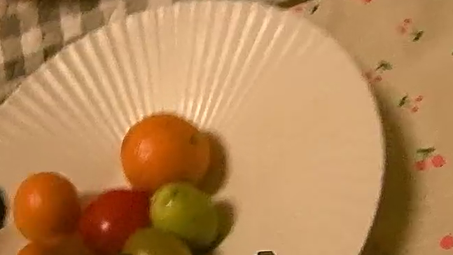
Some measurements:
**Question:** If the white plate at (266, 77) were slid to the small orange at (47, 207), which way would it move in the image, down or up?
**Answer:** Down.

**Question:** To get to the red fruit at (115, 218) in this view, which way must the small orange at (47, 207) slide, left or right?
**Answer:** Right.

**Question:** Which is it in the photo: is the small orange at (47, 207) to the left or to the right of the big orange at (166, 150)?
**Answer:** Left.

**Question:** To end up at the red fruit at (115, 218), should the green fruit at (185, 215) be nudged left or right?
**Answer:** Left.

